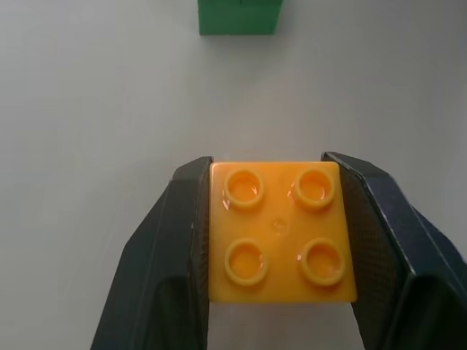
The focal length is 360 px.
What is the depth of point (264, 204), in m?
0.082
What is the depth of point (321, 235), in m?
0.079
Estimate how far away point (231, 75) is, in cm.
13.7
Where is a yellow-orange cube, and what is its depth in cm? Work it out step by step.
Pixel: (282, 232)
Opposite edges: (282, 161), (282, 301)
Size in the image = 301 - 161 = 140 px
Actual size ≈ 3.1 cm
Depth = focal length · actual size / size in the image = 360 · 3.1 / 140 = 8.0 cm
